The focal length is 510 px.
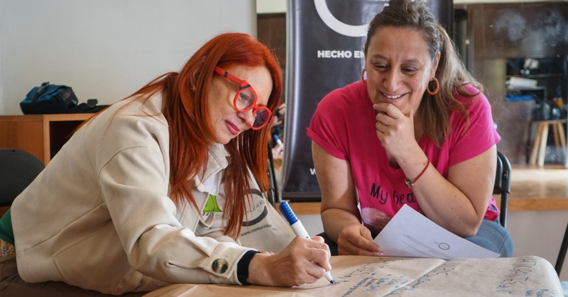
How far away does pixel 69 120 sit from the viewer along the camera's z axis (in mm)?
2486

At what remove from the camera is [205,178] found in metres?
1.15

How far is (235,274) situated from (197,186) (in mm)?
325

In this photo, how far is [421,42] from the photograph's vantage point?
4.57ft

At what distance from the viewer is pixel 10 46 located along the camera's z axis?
2.93 m

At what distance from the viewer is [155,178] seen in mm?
901

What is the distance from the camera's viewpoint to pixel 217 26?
2.99 metres

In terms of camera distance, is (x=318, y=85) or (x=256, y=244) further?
(x=318, y=85)

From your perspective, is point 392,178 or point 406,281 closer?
point 406,281

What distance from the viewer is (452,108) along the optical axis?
1.48m

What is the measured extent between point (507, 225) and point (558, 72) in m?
1.17

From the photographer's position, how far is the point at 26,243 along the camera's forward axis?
1.03 meters

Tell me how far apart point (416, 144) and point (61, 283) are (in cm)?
94

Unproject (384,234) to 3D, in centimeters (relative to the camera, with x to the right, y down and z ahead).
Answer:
(23, 20, 117)

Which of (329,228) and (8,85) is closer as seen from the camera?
(329,228)

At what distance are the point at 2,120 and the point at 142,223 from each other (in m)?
2.07

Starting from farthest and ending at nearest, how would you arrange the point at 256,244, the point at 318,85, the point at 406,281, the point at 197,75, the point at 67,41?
the point at 67,41 > the point at 318,85 > the point at 256,244 > the point at 197,75 > the point at 406,281

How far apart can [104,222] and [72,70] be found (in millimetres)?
2231

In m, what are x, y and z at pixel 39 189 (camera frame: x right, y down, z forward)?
(-0.51, 0.09, 1.07)

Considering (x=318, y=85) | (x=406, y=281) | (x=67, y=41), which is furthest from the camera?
(x=67, y=41)

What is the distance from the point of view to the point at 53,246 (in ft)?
3.27

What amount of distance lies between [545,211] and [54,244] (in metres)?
2.49

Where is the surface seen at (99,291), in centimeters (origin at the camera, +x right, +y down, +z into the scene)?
(-35, 27, 98)
